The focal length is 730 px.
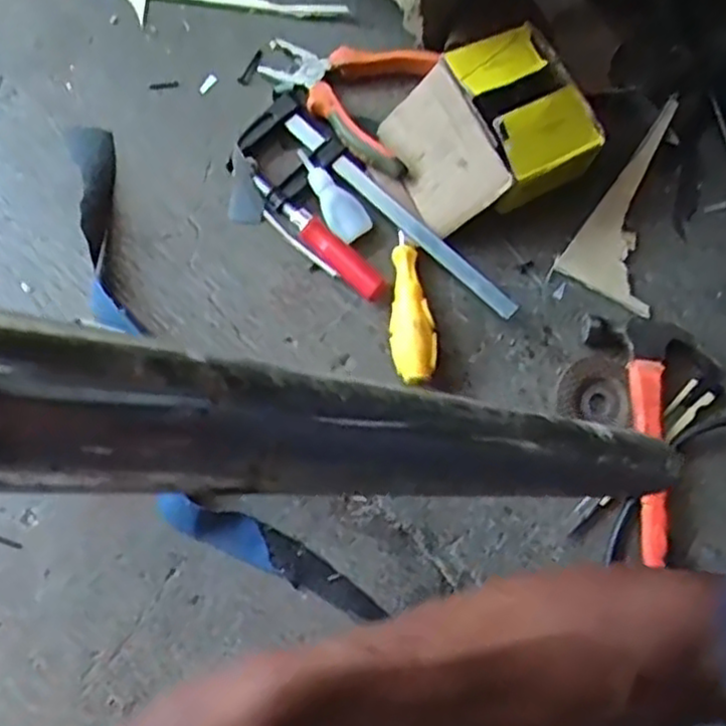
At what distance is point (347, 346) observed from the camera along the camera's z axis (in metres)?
0.565

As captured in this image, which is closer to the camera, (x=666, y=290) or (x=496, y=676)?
(x=496, y=676)

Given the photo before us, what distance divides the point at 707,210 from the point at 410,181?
0.832ft

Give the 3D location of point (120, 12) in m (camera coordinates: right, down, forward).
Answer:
(-0.203, -0.293, 0.614)

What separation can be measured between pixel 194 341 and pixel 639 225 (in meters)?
0.359

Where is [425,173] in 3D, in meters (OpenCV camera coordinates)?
(0.048, -0.144, 0.559)

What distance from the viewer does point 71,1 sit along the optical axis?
0.619 m

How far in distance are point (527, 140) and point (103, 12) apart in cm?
37.0

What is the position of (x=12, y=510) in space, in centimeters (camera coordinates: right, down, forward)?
(-25.6, 10.8, 53.6)

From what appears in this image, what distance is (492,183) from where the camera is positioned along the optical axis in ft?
1.727

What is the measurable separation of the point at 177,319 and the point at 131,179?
0.411 feet

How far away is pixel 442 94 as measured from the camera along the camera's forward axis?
0.544 metres

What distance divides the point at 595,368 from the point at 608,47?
0.253 meters

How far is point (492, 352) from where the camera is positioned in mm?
565

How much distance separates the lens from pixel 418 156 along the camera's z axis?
1.842 ft

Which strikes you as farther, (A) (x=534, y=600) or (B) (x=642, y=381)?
(B) (x=642, y=381)

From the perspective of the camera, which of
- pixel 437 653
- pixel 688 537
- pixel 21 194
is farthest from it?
pixel 21 194

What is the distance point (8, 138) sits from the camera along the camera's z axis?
600 mm

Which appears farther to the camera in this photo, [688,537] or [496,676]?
[688,537]

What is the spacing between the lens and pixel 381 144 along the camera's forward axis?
1.865 feet

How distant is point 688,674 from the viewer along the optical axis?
0.330 m

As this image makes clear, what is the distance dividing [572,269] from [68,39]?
1.503 feet

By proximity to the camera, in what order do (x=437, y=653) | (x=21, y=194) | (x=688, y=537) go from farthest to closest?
(x=21, y=194) > (x=688, y=537) > (x=437, y=653)
